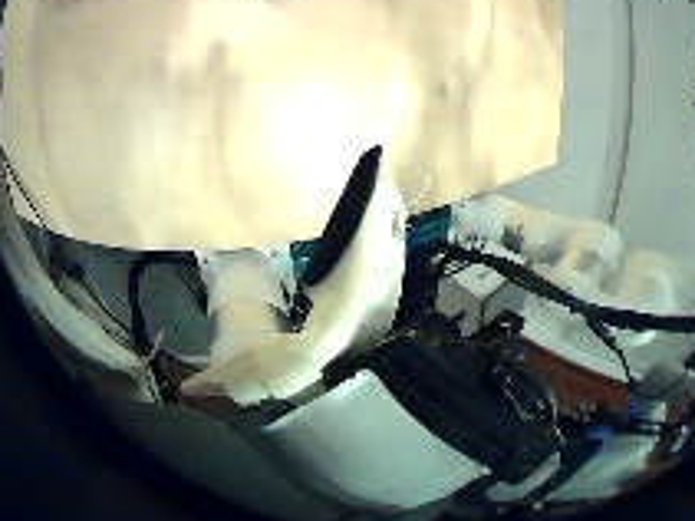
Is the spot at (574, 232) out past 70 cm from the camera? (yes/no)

no

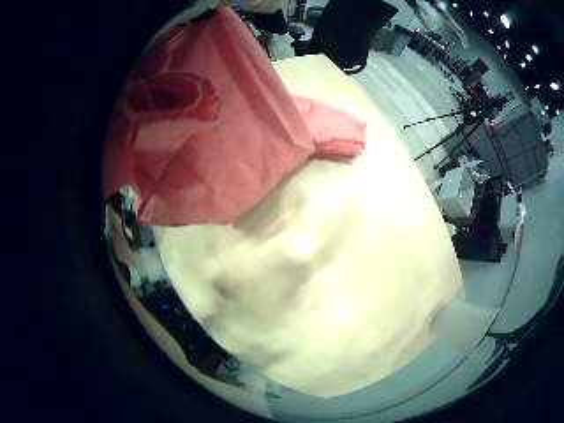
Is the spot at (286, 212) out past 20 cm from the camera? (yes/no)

yes

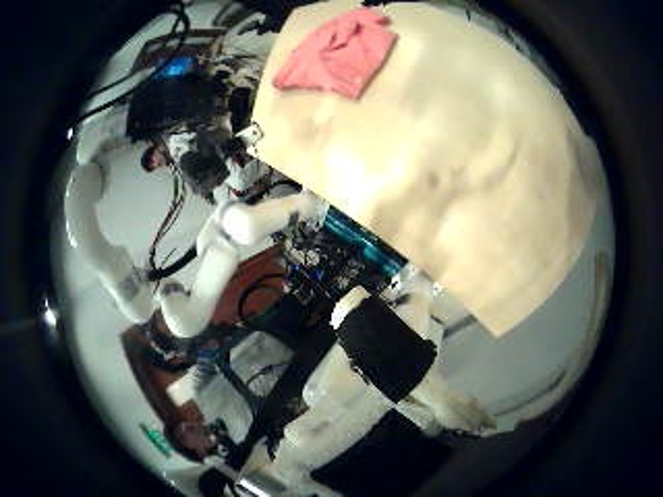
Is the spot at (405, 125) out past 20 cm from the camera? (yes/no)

yes

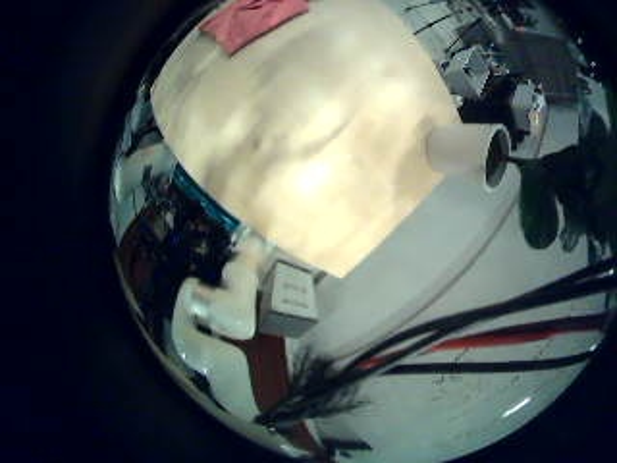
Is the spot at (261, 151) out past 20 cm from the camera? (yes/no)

yes

